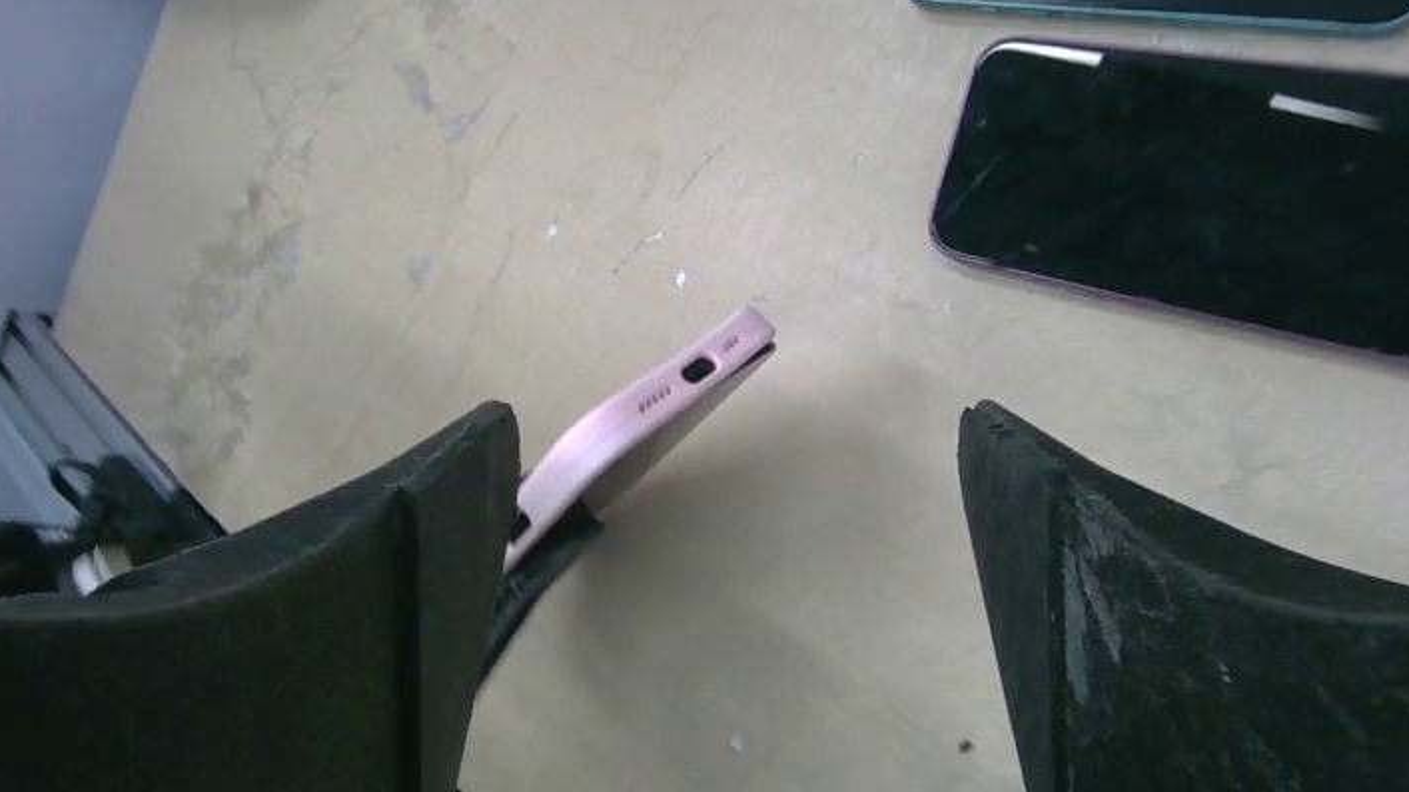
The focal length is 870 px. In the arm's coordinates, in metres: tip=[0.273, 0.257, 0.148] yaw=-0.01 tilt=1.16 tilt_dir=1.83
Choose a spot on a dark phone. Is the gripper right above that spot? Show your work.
Dark phone: pixel (1312, 204)
Going straight down, the gripper lands at: (976, 451)
Gap right in the image: about 0.092 m
Gap up in the image: about 0.060 m
Image right, in the arm's axes = (cos(yaw), sin(yaw)) = (cos(-0.01), sin(-0.01)) = (1.000, -0.010)
Image up, in the arm's axes = (-sin(yaw), cos(yaw)) = (0.010, 1.000)
Move = gap right * image right + gap up * image up = 0.092 * (1.000, -0.010) + 0.060 * (0.010, 1.000) = (0.093, 0.059) m
New position = tip + move = (0.273, 0.257) + (0.093, 0.059) = (0.366, 0.316) m
Length of the move = sqrt(0.093^2 + 0.059^2) = 0.110 m
Lined up (within 0.02 m)? 0.110 >= 0.02, so no
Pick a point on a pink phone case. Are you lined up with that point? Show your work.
Pink phone case: pixel (635, 425)
Going straight down, the gripper lands at: (976, 451)
Gap right in the image: about -0.043 m
Gap up in the image: about 0.002 m
Image right, in the arm's axes = (cos(yaw), sin(yaw)) = (cos(-0.01), sin(-0.01)) = (1.000, -0.010)
Image up, in the arm's axes = (-sin(yaw), cos(yaw)) = (0.010, 1.000)
Move = gap right * image right + gap up * image up = -0.043 * (1.000, -0.010) + 0.002 * (0.010, 1.000) = (-0.043, 0.002) m
New position = tip + move = (0.273, 0.257) + (-0.043, 0.002) = (0.230, 0.259) m
Length of the move = sqrt((-0.043)^2 + 0.002^2) = 0.043 m
Lined up (within 0.02 m)? 0.043 >= 0.02, so no
